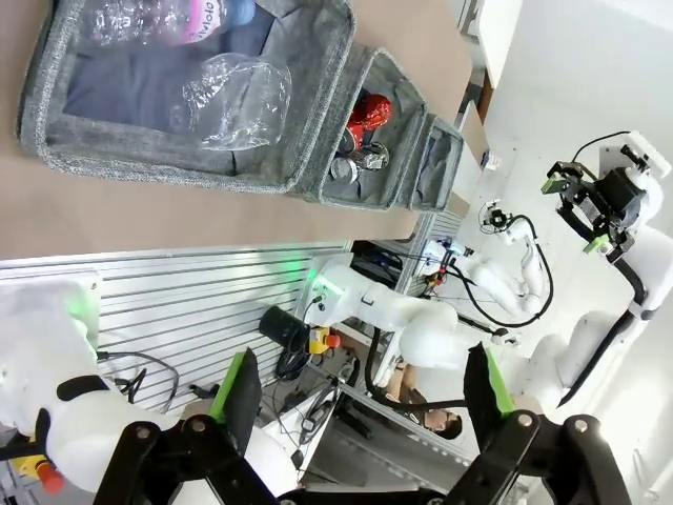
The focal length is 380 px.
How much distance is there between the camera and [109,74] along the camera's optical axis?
24.7 cm

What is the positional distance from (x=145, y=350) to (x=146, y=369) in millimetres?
41

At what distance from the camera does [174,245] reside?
40.8 cm

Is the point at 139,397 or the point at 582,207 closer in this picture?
the point at 582,207

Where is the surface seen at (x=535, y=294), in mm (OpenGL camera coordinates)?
(1039, -185, -1826)

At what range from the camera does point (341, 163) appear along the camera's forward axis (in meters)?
0.592

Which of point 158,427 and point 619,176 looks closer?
point 158,427

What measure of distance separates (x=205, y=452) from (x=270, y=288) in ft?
2.692

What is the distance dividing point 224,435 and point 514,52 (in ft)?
11.318

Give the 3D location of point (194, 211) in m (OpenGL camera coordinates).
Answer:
(-0.166, 0.054, -0.413)

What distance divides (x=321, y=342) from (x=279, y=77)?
84.8cm

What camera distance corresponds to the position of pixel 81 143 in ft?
0.818

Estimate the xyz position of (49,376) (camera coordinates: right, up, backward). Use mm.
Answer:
(-291, -118, -292)

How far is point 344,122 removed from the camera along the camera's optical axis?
0.440 metres

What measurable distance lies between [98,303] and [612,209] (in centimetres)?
73.8

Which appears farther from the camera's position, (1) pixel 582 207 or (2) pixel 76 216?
(1) pixel 582 207

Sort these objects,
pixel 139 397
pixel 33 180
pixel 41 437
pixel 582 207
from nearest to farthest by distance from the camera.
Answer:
pixel 33 180, pixel 41 437, pixel 582 207, pixel 139 397

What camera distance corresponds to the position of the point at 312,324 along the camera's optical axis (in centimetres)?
110.5

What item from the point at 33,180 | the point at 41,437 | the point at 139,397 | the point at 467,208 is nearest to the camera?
the point at 33,180

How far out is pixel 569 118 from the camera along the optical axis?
2.996 metres

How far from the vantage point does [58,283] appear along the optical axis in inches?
16.01

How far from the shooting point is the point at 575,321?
124.52 inches

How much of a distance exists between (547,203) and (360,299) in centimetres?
297.6
